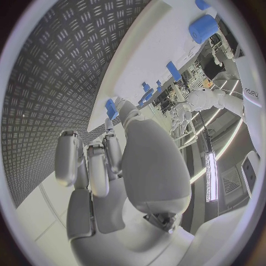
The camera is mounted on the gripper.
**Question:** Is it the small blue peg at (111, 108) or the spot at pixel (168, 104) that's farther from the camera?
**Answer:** the spot at pixel (168, 104)

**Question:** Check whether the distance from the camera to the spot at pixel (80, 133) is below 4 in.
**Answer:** no

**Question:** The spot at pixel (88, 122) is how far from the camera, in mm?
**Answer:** 149 mm

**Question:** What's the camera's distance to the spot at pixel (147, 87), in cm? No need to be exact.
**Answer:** 13 cm

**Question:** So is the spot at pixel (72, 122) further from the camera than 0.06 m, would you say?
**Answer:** yes

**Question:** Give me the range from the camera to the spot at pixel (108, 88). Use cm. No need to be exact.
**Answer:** 10 cm

